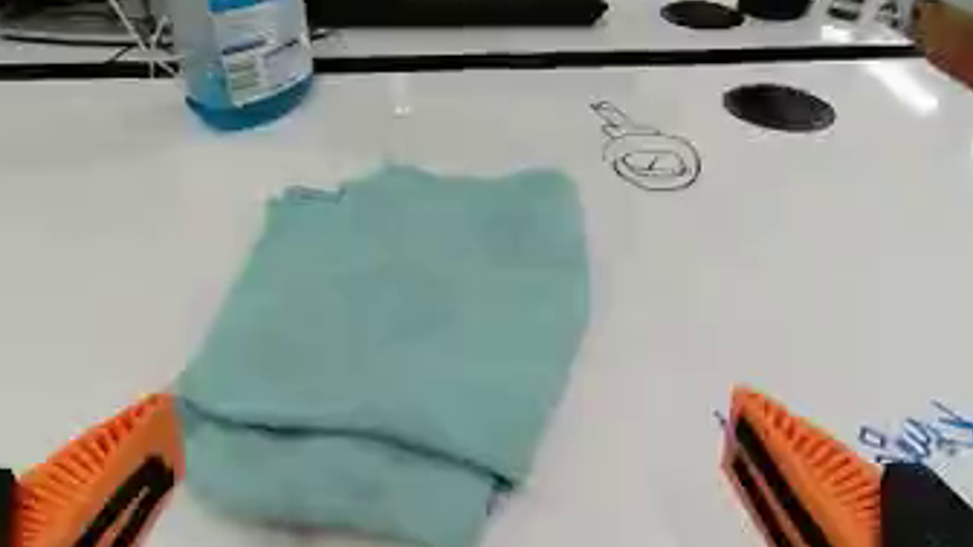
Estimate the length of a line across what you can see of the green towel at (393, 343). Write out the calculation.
Actual size ≈ 18.3 cm
Endpoints: (222, 314), (567, 373)
Size in the image = √((567 − 222)² + (373 − 314)²) = 350 px
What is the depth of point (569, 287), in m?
0.40
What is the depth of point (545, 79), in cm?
64.6
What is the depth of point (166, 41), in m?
0.66
